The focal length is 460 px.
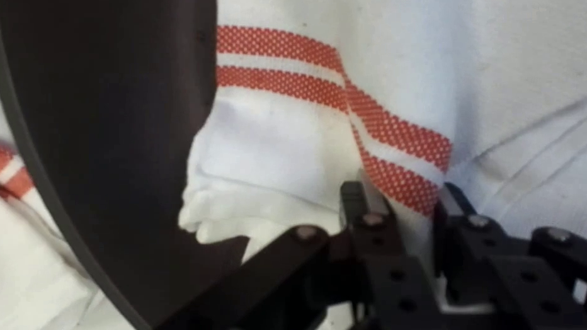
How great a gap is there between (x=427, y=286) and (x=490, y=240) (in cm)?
3.7

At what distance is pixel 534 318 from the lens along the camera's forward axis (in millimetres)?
86

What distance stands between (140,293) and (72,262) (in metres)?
0.07

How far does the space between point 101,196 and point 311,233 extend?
0.10 meters

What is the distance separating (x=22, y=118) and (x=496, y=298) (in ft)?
0.50

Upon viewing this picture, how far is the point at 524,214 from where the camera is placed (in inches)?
6.27

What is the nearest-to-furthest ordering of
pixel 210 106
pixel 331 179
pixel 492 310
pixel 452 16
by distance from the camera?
pixel 492 310, pixel 452 16, pixel 331 179, pixel 210 106

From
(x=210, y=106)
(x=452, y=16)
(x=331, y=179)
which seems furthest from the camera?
(x=210, y=106)

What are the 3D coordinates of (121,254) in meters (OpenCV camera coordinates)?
(-0.065, 0.034, 0.179)

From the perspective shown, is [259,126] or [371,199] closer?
[371,199]

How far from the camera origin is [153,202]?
0.19 meters

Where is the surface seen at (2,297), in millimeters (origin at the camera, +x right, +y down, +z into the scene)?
(-141, 65, 233)

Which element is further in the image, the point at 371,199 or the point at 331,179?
the point at 331,179

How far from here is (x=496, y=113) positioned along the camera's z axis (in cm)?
15.1

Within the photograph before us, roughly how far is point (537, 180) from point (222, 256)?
0.13m

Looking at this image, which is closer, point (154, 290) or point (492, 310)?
point (492, 310)

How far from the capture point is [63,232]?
0.17m

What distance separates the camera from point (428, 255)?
150 millimetres

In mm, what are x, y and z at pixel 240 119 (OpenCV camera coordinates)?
(-20, -18, 177)

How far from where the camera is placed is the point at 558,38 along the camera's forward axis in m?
0.14

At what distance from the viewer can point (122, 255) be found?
0.18 meters

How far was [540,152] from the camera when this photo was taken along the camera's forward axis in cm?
15.3
